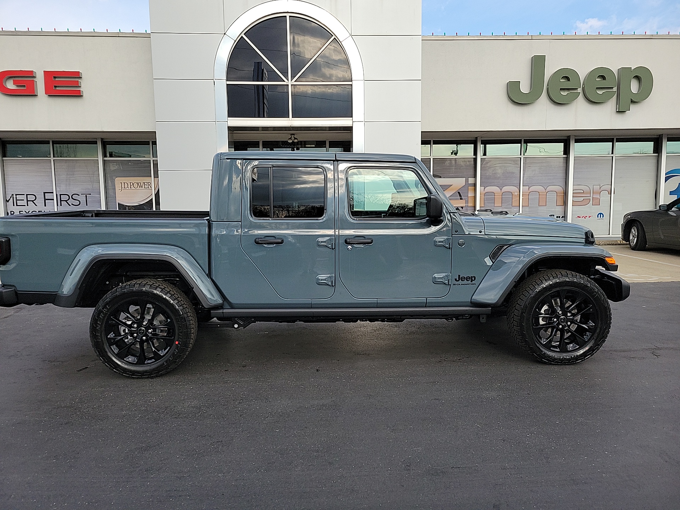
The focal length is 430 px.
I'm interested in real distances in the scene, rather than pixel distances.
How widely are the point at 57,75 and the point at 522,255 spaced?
1275cm

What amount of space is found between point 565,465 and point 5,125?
573 inches

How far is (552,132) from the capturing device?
537 inches

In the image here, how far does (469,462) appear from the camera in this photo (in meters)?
2.68

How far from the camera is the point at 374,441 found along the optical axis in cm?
291

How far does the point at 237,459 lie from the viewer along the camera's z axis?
271 centimetres

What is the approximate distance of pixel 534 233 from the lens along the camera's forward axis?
13.7 feet

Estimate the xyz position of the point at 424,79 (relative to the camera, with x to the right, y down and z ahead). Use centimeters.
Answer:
(245, -511, 1266)

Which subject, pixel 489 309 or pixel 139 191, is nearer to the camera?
pixel 489 309

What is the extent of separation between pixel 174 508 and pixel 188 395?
1.38 metres

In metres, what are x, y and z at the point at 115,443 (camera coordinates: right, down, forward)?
(-1.50, 1.26, 2.90)

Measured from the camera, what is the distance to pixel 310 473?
258 centimetres

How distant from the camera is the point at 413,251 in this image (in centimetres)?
407

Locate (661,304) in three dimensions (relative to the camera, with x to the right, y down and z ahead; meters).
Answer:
(4.83, 0.75, 6.54)

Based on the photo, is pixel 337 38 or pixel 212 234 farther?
pixel 337 38

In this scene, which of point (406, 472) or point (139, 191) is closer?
point (406, 472)

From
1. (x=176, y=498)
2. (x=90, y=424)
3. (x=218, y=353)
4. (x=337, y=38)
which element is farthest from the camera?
(x=337, y=38)

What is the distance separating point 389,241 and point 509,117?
1065cm

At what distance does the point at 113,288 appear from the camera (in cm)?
408

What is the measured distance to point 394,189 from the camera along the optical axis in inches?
164

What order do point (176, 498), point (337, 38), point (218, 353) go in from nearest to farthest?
point (176, 498), point (218, 353), point (337, 38)

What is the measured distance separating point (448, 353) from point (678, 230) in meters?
9.64

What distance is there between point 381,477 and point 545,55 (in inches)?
537
